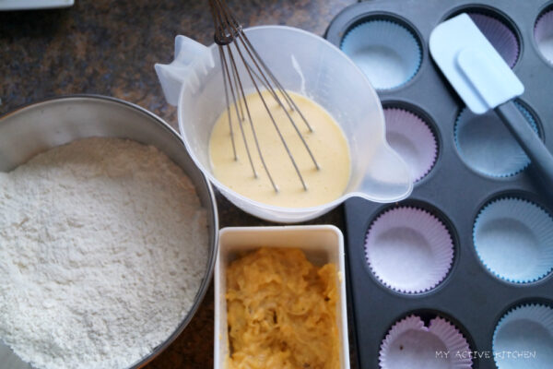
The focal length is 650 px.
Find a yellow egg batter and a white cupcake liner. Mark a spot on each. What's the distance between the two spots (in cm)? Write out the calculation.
Yellow egg batter: at (277, 155), depth ≈ 47.3 cm
White cupcake liner: at (408, 250), depth ≈ 49.8 cm
Difference across the image ≈ 12.2 cm
Depth difference = 49.8 − 47.3 = 2.5 cm
Distance = √(difference across the image² + depth difference²) = √(12.2² + 2.5²) = 12.5 cm
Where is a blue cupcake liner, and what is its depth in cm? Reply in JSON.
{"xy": [491, 147], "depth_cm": 51.7}
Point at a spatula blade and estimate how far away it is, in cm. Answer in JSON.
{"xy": [473, 65], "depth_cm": 50.3}
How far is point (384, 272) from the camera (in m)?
0.488
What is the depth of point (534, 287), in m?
0.466
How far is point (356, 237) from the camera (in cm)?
47.4
